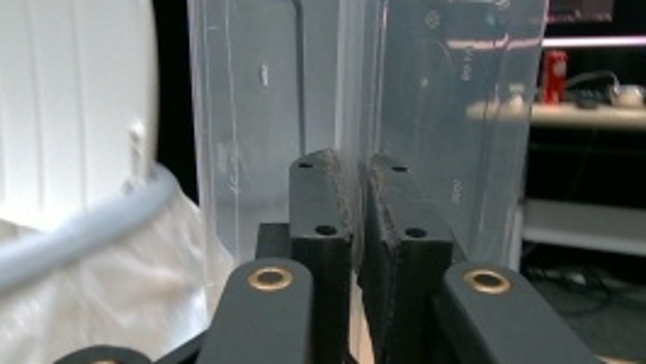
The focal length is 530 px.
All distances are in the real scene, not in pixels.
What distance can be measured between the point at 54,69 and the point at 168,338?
0.143 metres

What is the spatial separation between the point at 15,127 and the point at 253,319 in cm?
26.8

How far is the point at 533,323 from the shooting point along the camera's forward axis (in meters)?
0.065

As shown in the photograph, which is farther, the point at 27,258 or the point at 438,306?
the point at 27,258

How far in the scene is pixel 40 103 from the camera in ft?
0.866

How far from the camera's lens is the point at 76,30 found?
24.3cm

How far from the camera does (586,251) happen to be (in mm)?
1984

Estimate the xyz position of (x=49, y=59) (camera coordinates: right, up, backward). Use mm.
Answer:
(-135, 61, -255)

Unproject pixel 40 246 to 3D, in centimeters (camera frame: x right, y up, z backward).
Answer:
(-9.6, -2.2, -17.5)

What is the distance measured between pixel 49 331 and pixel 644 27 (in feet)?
5.939

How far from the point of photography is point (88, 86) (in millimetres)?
246

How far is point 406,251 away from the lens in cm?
7.7

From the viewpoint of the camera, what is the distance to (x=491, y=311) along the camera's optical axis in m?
0.067

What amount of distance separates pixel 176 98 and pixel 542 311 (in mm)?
1584

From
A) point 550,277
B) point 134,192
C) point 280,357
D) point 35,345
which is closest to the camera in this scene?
point 280,357

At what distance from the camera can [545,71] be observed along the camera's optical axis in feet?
4.754

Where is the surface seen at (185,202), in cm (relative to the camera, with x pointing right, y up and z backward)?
(-6.9, -1.0, -26.3)

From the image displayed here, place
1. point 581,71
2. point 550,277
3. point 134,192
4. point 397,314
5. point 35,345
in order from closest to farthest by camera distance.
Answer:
point 397,314 < point 35,345 < point 134,192 < point 581,71 < point 550,277

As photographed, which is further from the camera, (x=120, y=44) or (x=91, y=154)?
(x=91, y=154)

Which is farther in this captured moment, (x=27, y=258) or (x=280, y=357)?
(x=27, y=258)

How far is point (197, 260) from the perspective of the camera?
0.263 metres

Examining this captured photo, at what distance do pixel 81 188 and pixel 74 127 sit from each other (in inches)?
1.20

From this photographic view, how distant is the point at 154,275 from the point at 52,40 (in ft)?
0.420
